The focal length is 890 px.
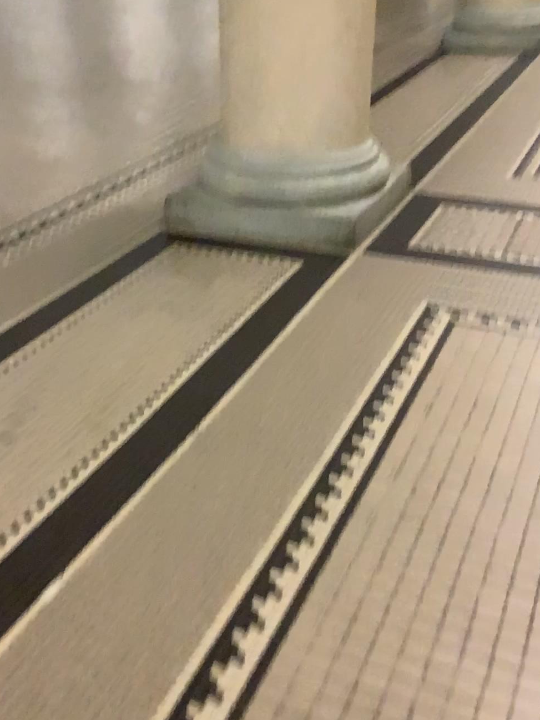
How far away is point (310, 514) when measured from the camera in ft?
5.66

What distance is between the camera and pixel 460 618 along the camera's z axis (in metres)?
1.47

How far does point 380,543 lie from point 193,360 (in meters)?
0.84

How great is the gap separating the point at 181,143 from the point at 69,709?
3.31 m

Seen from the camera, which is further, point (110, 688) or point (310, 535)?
point (310, 535)

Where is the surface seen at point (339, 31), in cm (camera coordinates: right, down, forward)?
(22, -106, 288)

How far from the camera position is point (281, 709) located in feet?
4.28

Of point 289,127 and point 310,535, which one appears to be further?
point 289,127

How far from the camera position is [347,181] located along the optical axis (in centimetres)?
306

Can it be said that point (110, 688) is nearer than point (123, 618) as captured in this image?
Yes

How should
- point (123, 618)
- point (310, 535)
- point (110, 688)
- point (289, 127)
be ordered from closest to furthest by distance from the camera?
point (110, 688) < point (123, 618) < point (310, 535) < point (289, 127)

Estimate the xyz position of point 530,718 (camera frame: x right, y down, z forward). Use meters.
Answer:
(0.38, 0.52, 1.30)

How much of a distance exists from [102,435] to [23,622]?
0.58 metres

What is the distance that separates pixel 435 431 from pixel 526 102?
3.47 m

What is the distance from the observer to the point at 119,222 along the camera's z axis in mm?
3266

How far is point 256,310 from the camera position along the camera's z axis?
2.58 meters

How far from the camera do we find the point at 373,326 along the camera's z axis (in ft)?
8.13

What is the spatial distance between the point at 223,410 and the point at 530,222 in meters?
1.70

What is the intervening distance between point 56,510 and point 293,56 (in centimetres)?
179

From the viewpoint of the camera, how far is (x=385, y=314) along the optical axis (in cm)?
255

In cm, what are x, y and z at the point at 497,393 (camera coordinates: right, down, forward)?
(54, 8, 215)

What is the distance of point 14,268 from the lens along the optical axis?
9.34 ft

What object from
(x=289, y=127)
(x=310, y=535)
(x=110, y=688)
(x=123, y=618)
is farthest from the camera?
(x=289, y=127)
